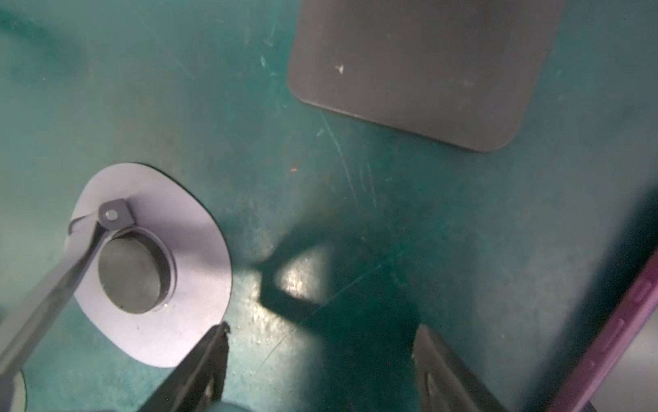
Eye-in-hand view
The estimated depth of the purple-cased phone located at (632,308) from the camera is 0.079 m.
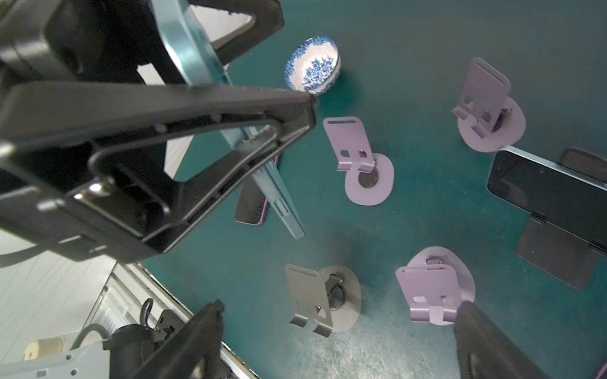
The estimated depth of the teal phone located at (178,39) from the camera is 0.084 m.
